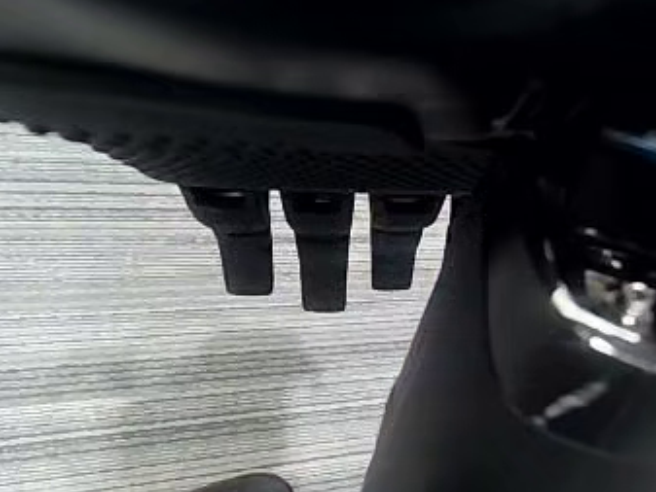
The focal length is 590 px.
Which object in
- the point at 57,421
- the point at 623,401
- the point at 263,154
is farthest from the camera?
the point at 57,421

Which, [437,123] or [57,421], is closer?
[437,123]

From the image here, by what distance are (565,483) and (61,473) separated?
537 millimetres

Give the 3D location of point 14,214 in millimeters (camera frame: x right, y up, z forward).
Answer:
(-270, 25, 548)

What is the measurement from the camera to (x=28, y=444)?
1.654ft

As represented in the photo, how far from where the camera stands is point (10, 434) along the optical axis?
504 millimetres

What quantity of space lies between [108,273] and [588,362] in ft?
1.79

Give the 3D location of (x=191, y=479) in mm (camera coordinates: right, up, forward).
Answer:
(-120, -207, 517)

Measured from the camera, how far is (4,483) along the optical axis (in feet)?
1.62

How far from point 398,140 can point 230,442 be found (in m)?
0.52

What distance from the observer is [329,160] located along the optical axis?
7.1 cm

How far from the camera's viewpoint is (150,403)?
1.732 feet

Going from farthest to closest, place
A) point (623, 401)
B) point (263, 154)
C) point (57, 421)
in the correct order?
point (57, 421) → point (263, 154) → point (623, 401)

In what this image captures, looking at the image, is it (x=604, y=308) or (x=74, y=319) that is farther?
(x=74, y=319)

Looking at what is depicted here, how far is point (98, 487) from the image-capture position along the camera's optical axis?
50.4 cm

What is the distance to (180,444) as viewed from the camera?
523 millimetres

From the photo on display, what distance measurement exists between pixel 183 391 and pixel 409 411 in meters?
0.50

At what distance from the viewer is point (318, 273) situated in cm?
18.0

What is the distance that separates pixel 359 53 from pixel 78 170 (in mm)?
564

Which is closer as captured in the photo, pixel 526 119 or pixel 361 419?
pixel 526 119

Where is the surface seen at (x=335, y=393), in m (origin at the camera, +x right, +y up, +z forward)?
(0.007, -0.144, 0.559)

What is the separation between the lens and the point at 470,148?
63 mm

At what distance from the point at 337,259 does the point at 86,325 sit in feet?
1.41
